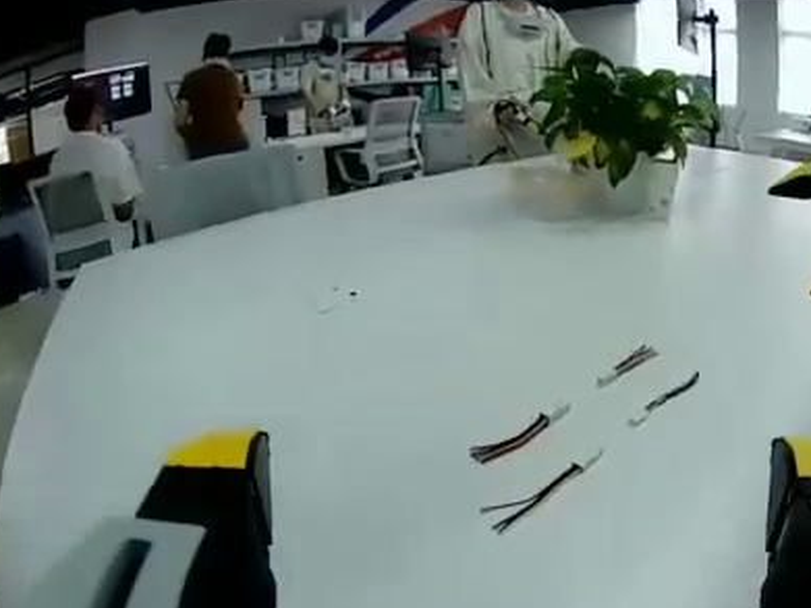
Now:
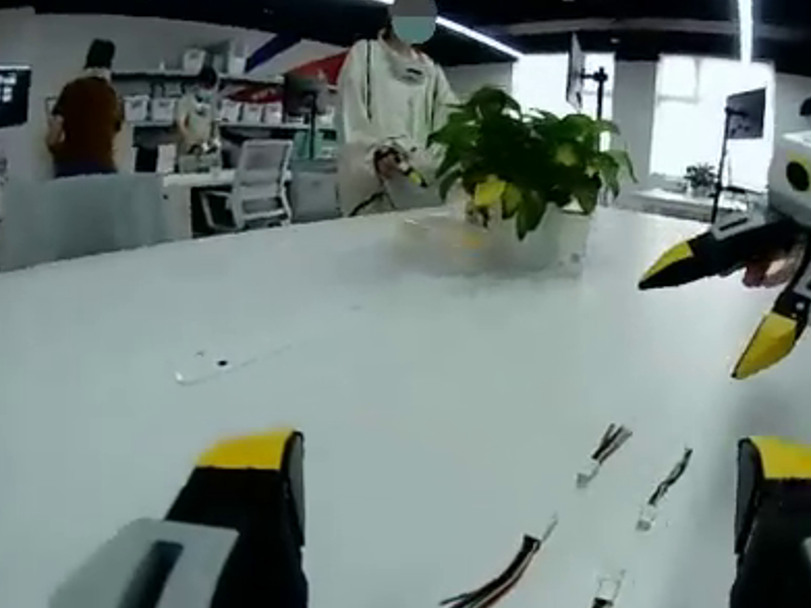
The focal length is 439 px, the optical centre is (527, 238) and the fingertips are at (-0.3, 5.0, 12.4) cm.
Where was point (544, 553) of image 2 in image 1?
[552, 428]
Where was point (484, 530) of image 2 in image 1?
[515, 408]
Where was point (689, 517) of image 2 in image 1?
[675, 423]
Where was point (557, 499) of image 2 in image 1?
[574, 392]
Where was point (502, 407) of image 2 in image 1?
[562, 327]
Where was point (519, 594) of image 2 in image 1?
[523, 452]
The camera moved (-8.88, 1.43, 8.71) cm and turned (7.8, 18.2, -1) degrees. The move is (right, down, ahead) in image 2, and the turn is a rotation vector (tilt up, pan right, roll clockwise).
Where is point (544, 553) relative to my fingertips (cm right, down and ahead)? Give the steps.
Same point in image 1: (552, 428)
Lens distortion: noticeable, but triangulation still works here
Without the rotation = (552, 428) rotated by (-7.8, -18.2, 1) degrees = (402, 512)
Parallax in x = 402 - 544 = -142 px
Pixels from centre = 402 - 527 = -125 px
Depth = (focal length * move right - pixels from centre * move ahead) / parallax = (439 * (-8.88) - (-125) * 8.71) / (-142) = (-3898.32 - (-1088.75)) / (-142) = -2809.57 / (-142) = 19.8 cm
Right of the camera ≈ 1.0 cm
Down from the camera ≈ 17.5 cm
From the fingertips = (right, down, depth) - fingertips = (1.0, 17.5, 19.8) - (-0.3, 5.0, 12.4) = (1.3, 12.5, 7.4) cm
Would closing now pinch that exact spot? no
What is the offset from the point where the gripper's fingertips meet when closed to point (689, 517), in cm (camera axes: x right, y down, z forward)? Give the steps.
Same point in image 1: (675, 423)
Lens distortion: too large to triangulate
Depth ≈ 22.1 cm
Right of the camera ≈ 10.2 cm
Down from the camera ≈ 17.6 cm
From the fingertips = (right, down, depth) - fingertips = (10.2, 17.6, 22.1) - (-0.3, 5.0, 12.4) = (10.5, 12.6, 9.7) cm
Would closing now pinch that exact spot? no
